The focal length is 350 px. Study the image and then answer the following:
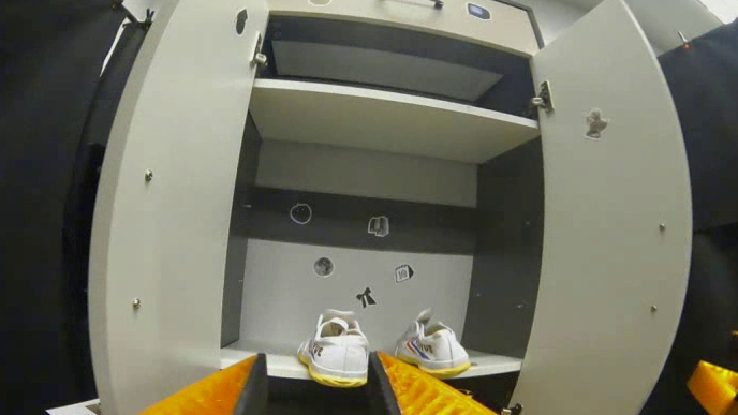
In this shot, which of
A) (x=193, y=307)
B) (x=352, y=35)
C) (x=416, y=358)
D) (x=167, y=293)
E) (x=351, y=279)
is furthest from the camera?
(x=351, y=279)

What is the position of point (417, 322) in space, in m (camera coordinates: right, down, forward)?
(0.078, 0.199, 0.497)

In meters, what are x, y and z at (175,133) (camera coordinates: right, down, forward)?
(-0.148, -0.066, 0.229)

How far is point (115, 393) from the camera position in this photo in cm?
14.0

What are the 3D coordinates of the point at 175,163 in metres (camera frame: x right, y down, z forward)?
(-0.150, -0.040, 0.236)

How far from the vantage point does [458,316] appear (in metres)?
0.709

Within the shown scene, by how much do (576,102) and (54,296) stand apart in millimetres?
1224

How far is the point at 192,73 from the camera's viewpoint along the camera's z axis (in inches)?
9.29

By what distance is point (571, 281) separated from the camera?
1.290 feet

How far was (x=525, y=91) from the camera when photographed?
542 mm

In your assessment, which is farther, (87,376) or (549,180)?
(87,376)

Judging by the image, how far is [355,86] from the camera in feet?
2.407

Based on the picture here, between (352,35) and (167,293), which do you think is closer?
(167,293)

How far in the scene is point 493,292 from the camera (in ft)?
2.006

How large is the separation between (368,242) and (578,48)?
562 mm

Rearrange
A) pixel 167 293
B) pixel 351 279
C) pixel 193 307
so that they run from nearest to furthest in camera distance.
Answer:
1. pixel 167 293
2. pixel 193 307
3. pixel 351 279

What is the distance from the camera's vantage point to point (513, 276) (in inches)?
21.85

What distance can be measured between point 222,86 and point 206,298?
0.868 feet

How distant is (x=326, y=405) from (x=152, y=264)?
0.574 meters

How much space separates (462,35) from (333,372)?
23.84 inches

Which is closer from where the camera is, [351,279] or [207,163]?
[207,163]

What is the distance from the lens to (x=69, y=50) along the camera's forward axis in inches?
22.97

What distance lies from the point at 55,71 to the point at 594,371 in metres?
1.305
